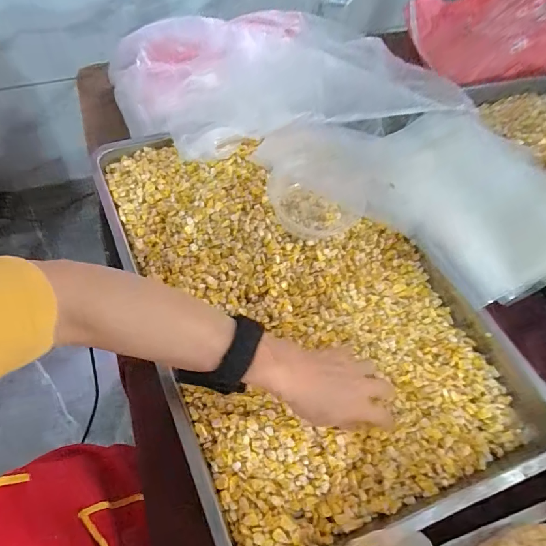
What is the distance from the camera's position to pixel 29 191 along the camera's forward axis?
134.8 cm

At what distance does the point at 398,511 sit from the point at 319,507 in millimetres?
77

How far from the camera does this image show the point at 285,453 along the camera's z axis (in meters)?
0.40

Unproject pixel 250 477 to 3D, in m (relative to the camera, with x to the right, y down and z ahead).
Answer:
(-0.025, 0.207, 0.375)

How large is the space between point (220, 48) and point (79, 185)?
975 mm

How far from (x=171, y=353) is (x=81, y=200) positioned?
50.70 inches

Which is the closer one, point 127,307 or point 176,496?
point 127,307

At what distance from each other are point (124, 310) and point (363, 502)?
30.7 centimetres

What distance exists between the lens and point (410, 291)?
1.779 feet

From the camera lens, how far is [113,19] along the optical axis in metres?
1.10

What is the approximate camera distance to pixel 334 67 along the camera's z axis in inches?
25.61

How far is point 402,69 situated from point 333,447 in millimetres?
604

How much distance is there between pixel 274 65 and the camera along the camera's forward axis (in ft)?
2.01

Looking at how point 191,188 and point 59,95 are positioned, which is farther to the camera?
point 59,95

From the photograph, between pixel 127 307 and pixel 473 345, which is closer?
pixel 127 307

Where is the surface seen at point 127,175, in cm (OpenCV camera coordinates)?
(-21.1, -13.6, 54.2)

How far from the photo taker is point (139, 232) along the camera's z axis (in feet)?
1.65

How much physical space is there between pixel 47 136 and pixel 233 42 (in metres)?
0.90

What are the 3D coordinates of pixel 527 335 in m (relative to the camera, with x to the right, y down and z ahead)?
(0.321, 0.087, 0.565)

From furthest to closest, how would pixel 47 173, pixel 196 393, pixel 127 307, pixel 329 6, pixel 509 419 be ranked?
1. pixel 47 173
2. pixel 329 6
3. pixel 509 419
4. pixel 196 393
5. pixel 127 307

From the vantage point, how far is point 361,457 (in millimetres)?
408

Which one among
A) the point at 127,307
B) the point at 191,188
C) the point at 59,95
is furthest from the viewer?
the point at 59,95

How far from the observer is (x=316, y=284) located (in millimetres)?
503
